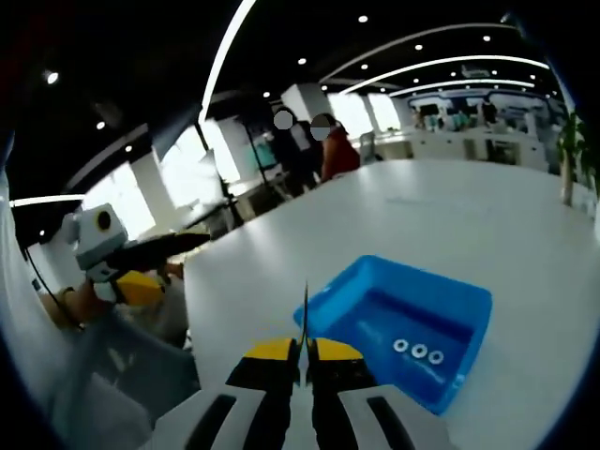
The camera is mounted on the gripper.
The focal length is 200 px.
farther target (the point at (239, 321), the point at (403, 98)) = point at (403, 98)
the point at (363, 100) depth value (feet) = 14.3
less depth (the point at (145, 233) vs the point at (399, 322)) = point at (399, 322)
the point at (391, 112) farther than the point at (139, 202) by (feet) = 5.9
